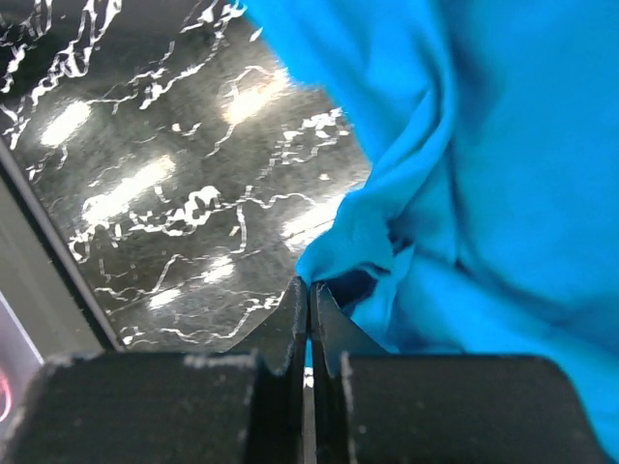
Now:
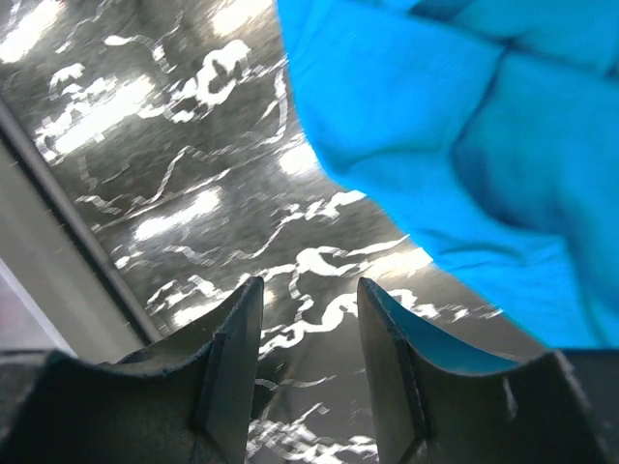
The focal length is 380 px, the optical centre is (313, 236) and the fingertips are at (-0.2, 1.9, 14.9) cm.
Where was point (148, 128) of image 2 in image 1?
[151, 239]
